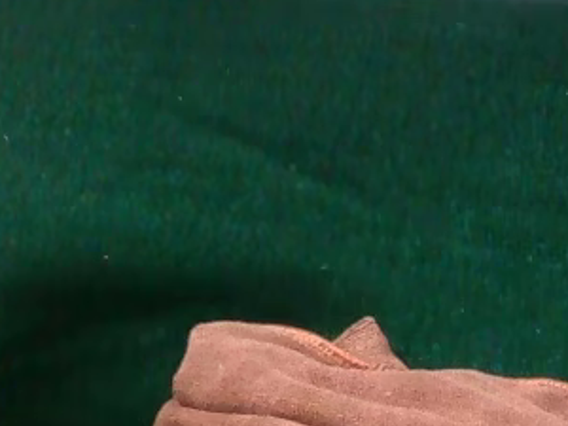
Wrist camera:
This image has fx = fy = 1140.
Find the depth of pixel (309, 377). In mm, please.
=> 454 millimetres
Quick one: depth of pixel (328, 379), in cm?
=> 45.4 centimetres
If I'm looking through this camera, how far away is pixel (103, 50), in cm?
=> 67.6 centimetres
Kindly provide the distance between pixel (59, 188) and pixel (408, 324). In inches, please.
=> 7.9 inches
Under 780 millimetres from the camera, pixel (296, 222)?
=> yes
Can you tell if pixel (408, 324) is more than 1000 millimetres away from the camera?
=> no
